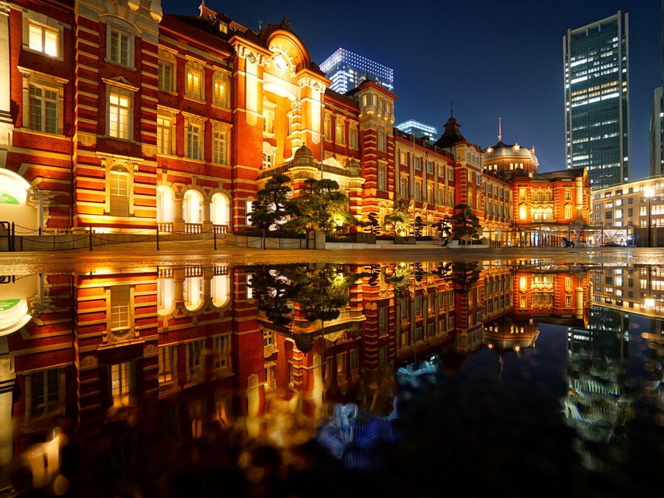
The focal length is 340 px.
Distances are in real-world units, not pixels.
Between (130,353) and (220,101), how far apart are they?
2368 cm

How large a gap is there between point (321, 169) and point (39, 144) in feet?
46.5

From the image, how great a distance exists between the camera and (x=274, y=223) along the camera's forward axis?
801 inches

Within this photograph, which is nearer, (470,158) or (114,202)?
(114,202)

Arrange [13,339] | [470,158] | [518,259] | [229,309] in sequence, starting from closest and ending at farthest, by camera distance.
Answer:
[13,339] < [229,309] < [518,259] < [470,158]

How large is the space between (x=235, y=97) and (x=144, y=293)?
22032mm

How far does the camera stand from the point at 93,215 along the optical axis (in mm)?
16513

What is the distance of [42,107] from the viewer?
642 inches

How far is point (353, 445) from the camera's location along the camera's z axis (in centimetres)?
78

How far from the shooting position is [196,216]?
21441mm

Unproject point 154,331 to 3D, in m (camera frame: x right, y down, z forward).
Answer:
(-1.07, 0.50, 2.11)

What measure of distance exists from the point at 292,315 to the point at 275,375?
1.15 m

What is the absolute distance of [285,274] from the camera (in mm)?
5270

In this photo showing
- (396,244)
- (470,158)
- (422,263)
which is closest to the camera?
(422,263)

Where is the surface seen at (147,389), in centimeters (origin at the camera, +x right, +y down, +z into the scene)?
(-62, 47, 118)

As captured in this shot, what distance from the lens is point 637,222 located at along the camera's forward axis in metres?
67.8

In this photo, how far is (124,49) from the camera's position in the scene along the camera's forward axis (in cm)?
1781

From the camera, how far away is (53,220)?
53.3 ft

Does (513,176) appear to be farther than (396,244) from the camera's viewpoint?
Yes

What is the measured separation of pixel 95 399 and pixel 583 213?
72880mm

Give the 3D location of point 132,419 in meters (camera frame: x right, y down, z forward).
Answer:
(-0.52, 0.45, 0.92)

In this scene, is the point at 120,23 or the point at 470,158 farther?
the point at 470,158

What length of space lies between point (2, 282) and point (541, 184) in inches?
2679
